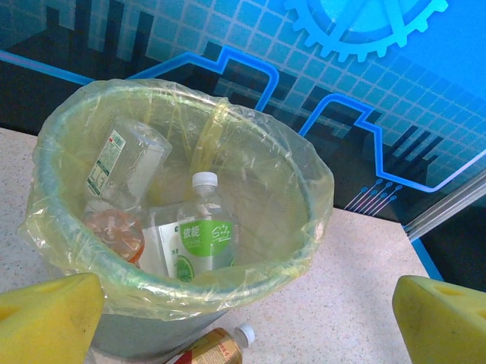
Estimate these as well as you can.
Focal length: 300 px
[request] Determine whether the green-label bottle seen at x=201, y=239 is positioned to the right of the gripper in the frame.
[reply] No.
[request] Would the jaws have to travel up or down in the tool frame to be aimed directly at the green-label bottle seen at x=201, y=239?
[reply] Down.
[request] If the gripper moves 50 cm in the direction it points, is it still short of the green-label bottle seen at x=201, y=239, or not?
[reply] No.
